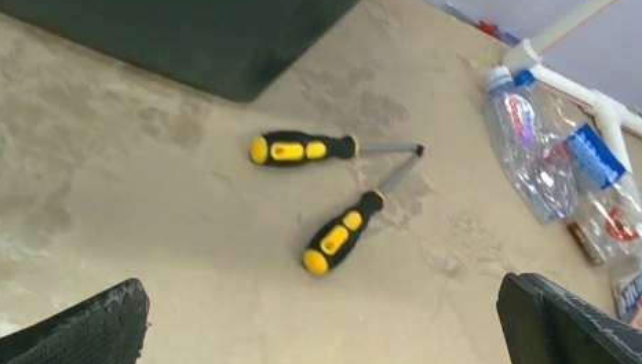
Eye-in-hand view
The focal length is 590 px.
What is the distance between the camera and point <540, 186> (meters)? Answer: That's 0.646 meters.
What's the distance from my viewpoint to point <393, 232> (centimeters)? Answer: Maybe 52.4 centimeters.
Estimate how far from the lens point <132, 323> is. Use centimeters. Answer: Point <132, 323> sits about 13.8 centimeters away.
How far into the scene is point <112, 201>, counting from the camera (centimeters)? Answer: Its depth is about 40.2 centimeters.
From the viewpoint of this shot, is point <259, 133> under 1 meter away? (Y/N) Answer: Y
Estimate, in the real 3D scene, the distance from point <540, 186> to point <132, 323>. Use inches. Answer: About 23.0 inches apart.
